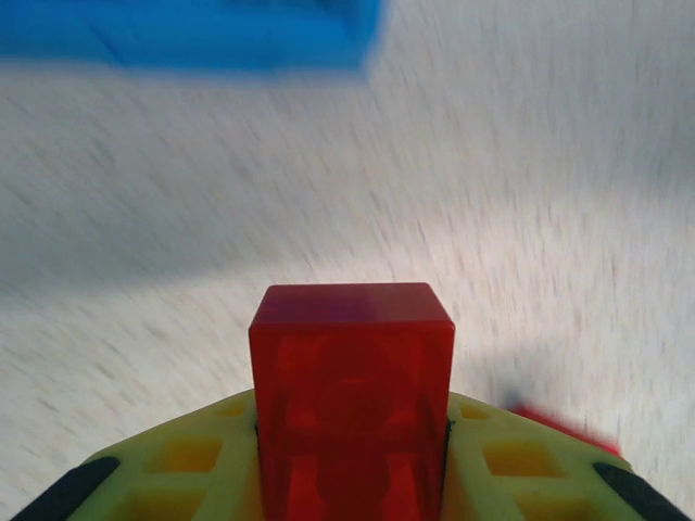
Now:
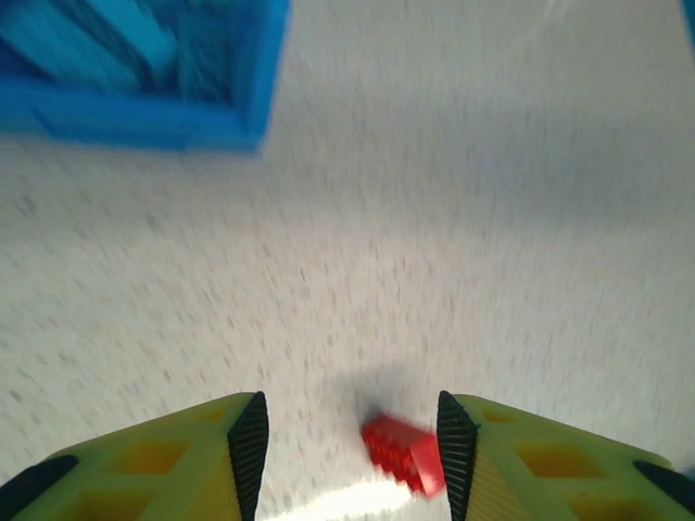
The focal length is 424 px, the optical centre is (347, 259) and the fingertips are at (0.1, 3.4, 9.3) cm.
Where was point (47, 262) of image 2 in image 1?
[127, 220]
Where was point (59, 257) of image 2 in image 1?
[139, 215]
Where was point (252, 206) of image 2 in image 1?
[357, 145]
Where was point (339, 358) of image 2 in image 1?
[467, 335]
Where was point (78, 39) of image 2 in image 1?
out of view
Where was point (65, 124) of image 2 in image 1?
[132, 45]
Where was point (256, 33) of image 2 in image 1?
out of view
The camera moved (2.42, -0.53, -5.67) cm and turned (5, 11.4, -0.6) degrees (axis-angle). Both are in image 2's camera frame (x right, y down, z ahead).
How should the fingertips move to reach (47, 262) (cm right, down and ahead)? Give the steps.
Same point in image 1: (127, 220)
Lens distortion: small
Without the rotation = (127, 220) rotated by (-5, -11.4, 0.6) degrees = (8, 251)
Disparity in x = 8 - 47 = -39 px
Pixels from centre = 8 - 347 = -339 px
Depth = (focal length × move right - pixels from centre × move ahead) / disparity = (424 × 2.42 - (-339) × (-5.67)) / (-39) = (1026.08 - 1922.13) / (-39) = -896.05 / (-39) = 23.0 cm
Right of the camera ≈ -16.5 cm
Down from the camera ≈ 0.1 cm
From the fingertips = (right, down, depth) - fingertips = (-16.5, 0.1, 23.0) - (0.1, 3.4, 9.3) = (-16.6, -3.3, 13.7) cm
Between the fingers? no
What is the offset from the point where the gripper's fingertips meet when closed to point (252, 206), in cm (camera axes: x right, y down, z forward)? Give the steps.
Same point in image 1: (357, 145)
Lens distortion: small
Without the rotation = (357, 145) rotated by (-5, -11.4, 0.6) degrees = (273, 182)
Disparity in y = 182 - 206 = -24 px
Pixels from centre = 182 - 259 = -77 px
Depth = (focal length × move down - pixels from centre × move ahead) / disparity = (424 × (-0.53) - (-77) × (-5.67)) / (-24) = (-224.72 - 436.59) / (-24) = -661.31 / (-24) = 27.6 cm
Right of the camera = (x - centre x) × depth / focal length = (252 - 347) × 27.6 / 424 = -6.2 cm
Down from the camera = (y - centre y) × depth / focal length = (206 - 259) × 27.6 / 424 = -3.5 cm
From the fingertips = (right, down, depth) - fingertips = (-6.2, -3.5, 27.6) - (0.1, 3.4, 9.3) = (-6.3, -6.9, 18.3) cm
Between the fingers? no
